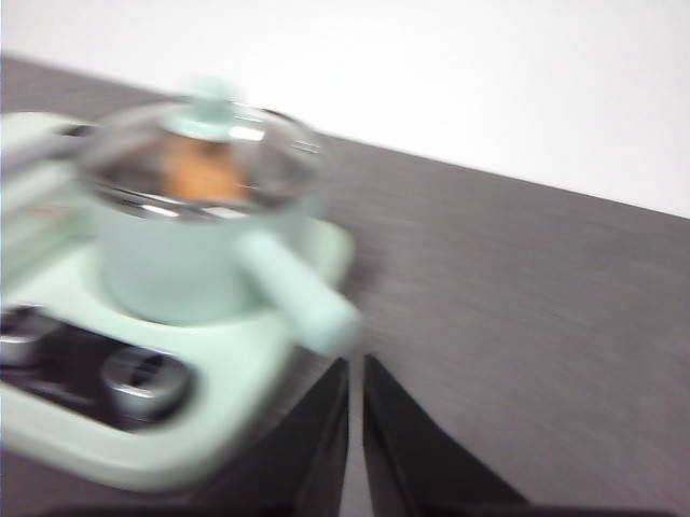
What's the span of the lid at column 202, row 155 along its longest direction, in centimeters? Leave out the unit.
14.7
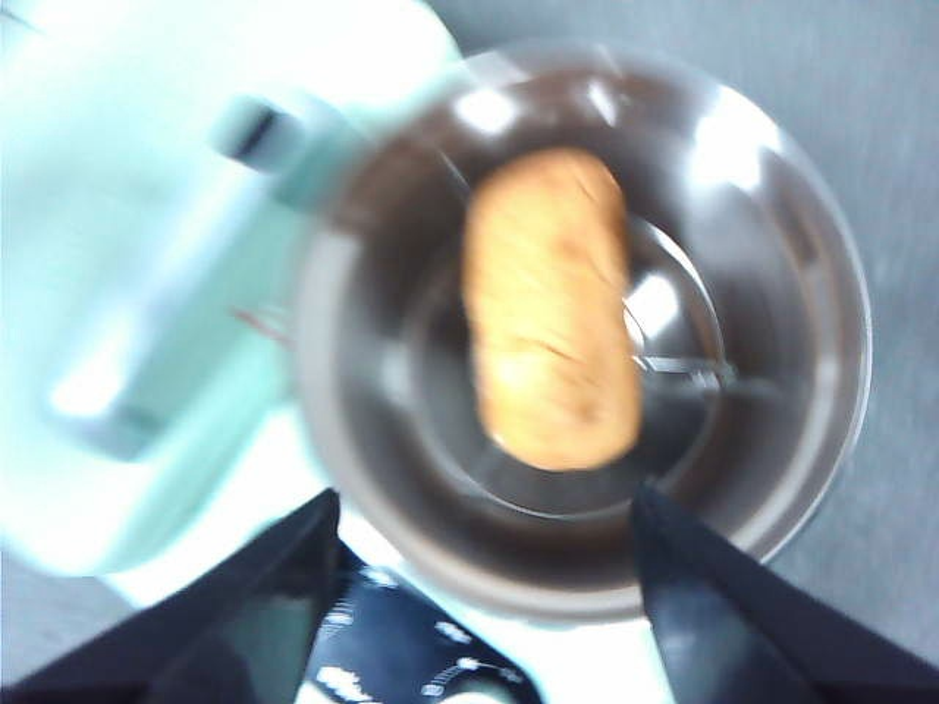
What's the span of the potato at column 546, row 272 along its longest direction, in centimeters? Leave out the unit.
9.4
